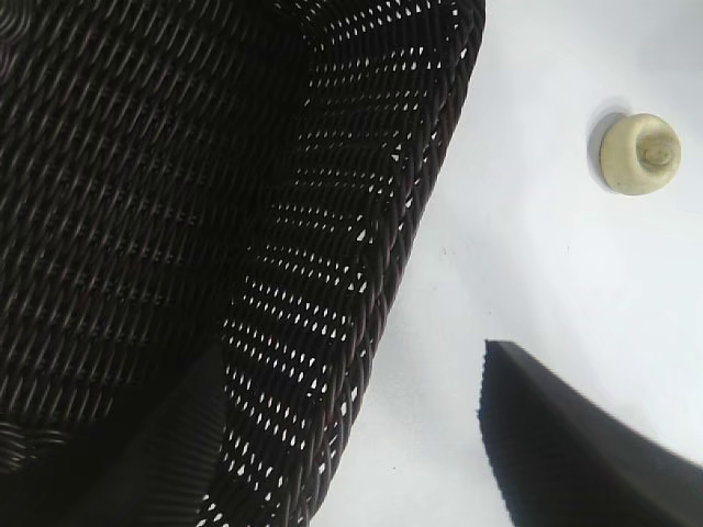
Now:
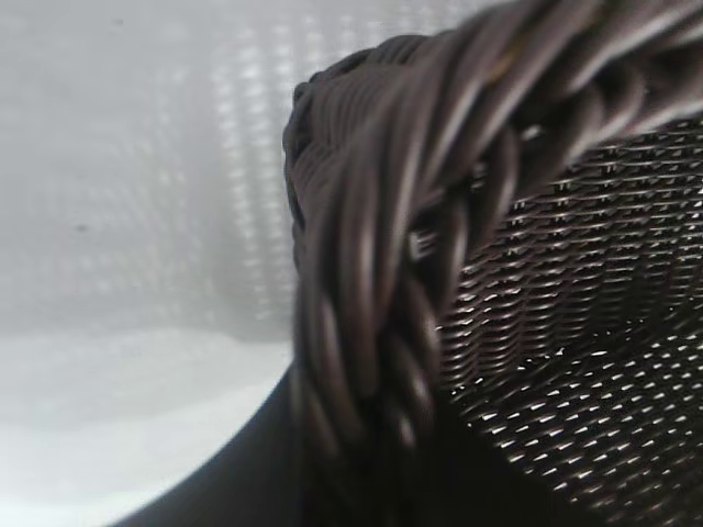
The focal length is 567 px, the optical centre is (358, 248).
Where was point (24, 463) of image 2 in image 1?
out of view
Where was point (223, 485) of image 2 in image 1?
on the gripper
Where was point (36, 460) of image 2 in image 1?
out of view
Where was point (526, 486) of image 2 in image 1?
on the gripper
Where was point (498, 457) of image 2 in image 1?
on the gripper
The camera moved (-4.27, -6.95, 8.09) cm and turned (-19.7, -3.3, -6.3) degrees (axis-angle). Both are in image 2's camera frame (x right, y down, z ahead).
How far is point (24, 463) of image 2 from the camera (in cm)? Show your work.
Match in image 1: out of view, so can't triangulate
Depth by eye: about 19.2 cm
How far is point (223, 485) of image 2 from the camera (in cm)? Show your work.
Match in image 1: it moves with the camera, so can't triangulate
Depth by eye: about 6.7 cm
